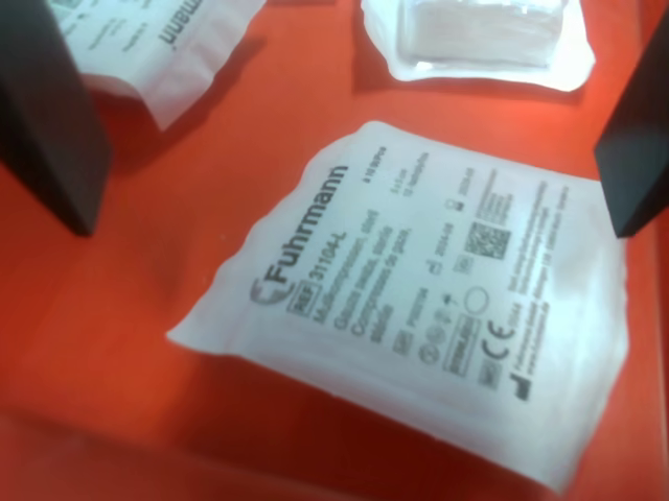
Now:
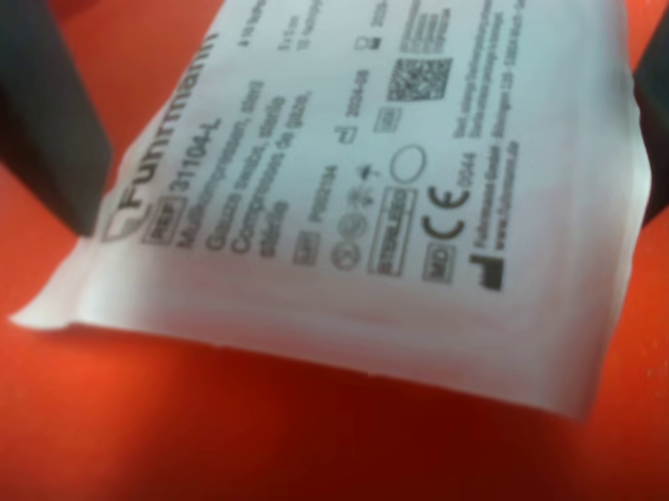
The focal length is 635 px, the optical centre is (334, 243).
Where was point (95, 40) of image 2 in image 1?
[206, 154]
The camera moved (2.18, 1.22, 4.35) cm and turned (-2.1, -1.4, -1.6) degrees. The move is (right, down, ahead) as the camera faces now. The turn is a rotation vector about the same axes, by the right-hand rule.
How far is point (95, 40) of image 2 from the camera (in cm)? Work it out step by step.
Match in image 1: (206, 154)
Lens distortion: small
Without the rotation = (206, 154) rotated by (2.1, 1.4, 1.6) degrees = (224, 127)
Shift in x = 224 - 95 = 129 px
Pixels from centre = 224 - 334 = -110 px
Depth = (focal length · move right - pixels from centre · move ahead) / shift = (635 · 2.18 - (-110) · 4.35) / 129 = (1384.3 - (-478.5)) / 129 = 1862.8 / 129 = 14.4 cm
